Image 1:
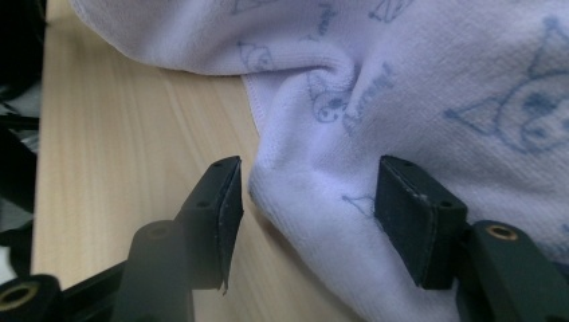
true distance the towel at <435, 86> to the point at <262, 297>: 9.2 cm
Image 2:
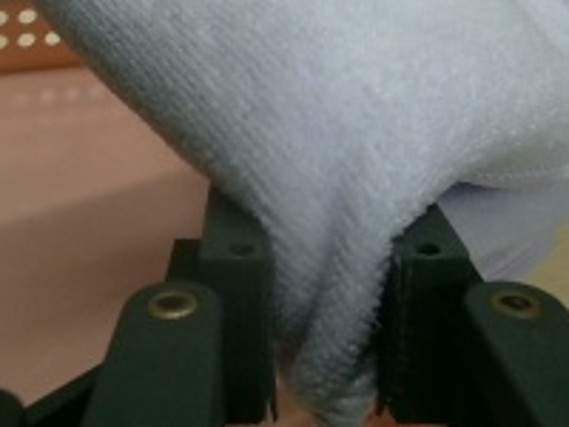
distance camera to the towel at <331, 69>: 9.1 cm
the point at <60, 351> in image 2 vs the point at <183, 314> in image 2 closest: the point at <183, 314> in image 2
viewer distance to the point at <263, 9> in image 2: 9.0 cm
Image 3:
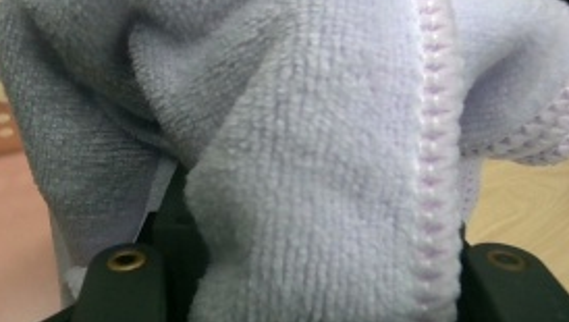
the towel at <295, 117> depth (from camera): 6.2 cm
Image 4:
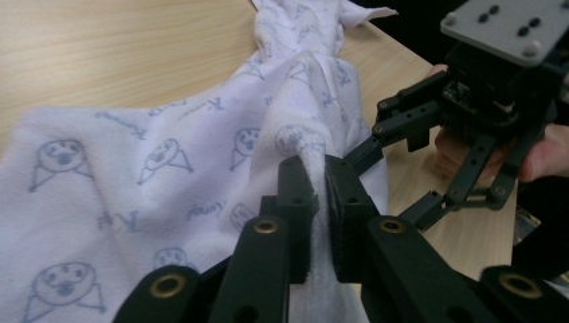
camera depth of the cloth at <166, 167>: 16.6 cm
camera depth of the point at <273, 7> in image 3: 6.6 cm
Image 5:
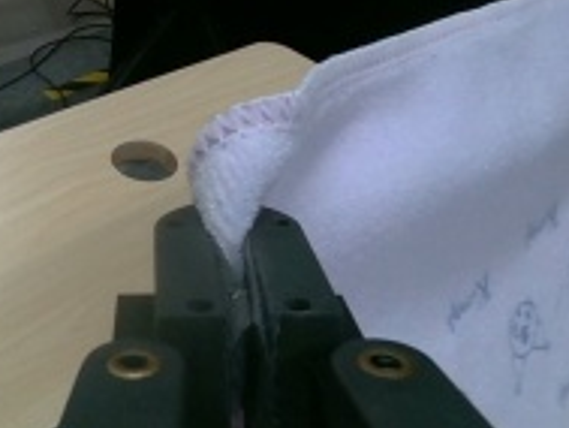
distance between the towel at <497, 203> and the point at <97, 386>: 15.7 cm
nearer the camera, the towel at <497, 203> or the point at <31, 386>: the towel at <497, 203>
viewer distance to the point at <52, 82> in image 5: 170.0 cm
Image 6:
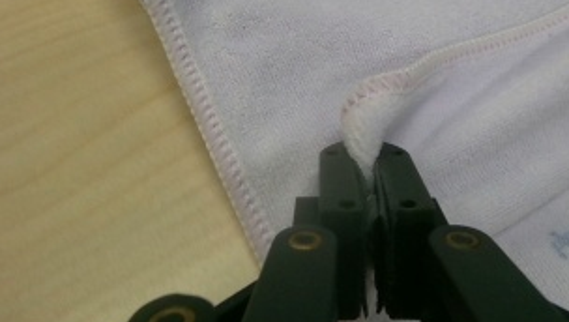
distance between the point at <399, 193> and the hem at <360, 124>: 3.0 cm
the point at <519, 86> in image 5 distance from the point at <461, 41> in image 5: 2.6 cm
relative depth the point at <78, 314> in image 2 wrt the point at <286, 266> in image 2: 18.3 cm
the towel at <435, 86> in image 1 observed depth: 8.0 cm
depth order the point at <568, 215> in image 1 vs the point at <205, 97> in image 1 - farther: the point at <205, 97> in image 1
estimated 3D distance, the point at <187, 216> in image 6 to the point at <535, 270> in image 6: 9.9 cm
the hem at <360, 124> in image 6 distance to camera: 10.5 cm
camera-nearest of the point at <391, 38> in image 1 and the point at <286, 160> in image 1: the point at <391, 38> in image 1
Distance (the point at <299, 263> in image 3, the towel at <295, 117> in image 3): 2.0 cm
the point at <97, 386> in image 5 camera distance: 6.5 cm
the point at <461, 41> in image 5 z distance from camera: 19.0 cm
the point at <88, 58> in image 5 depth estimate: 184.8 cm
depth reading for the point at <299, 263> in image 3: 6.2 cm
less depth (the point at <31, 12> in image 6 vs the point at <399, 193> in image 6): the point at <399, 193> in image 6
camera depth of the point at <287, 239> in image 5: 10.0 cm
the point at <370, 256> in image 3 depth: 6.2 cm
